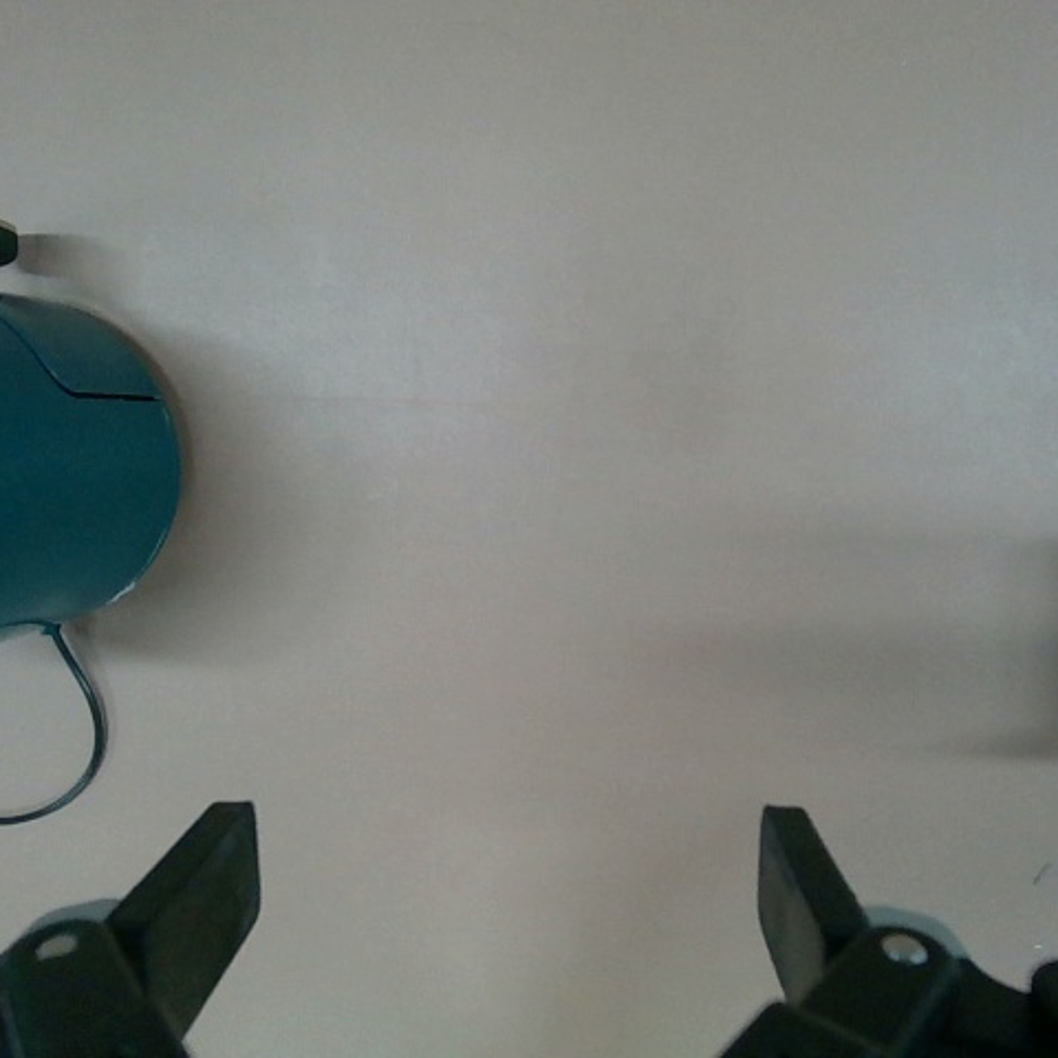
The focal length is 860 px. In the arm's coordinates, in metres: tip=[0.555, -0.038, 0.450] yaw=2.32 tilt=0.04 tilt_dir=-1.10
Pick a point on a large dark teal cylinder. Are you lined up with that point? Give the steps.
Large dark teal cylinder: pixel (14, 461)
Going straight down, the gripper lands at: (571, 575)
Gap right in the picture ≈ -0.286 m
Gap up in the picture ≈ 0.086 m
Picture right, in the arm's axes = (cos(yaw), sin(yaw)) = (cos(2.32), sin(2.32)) = (-0.681, 0.732)
Picture up, in the arm's axes = (-sin(yaw), cos(yaw)) = (-0.732, -0.681)
Move = gap right × picture right + gap up × picture up = -0.286 × (-0.681, 0.732) + 0.086 × (-0.732, -0.681) = (0.132, -0.268) m
Goal = tip + move = (0.555, -0.038) + (0.132, -0.268) = (0.687, -0.306) m
Distance to move = √(0.132² + (-0.268)²) = 0.299 m
Lined up (within 0.02 m)? 0.299 ≥ 0.02, so no
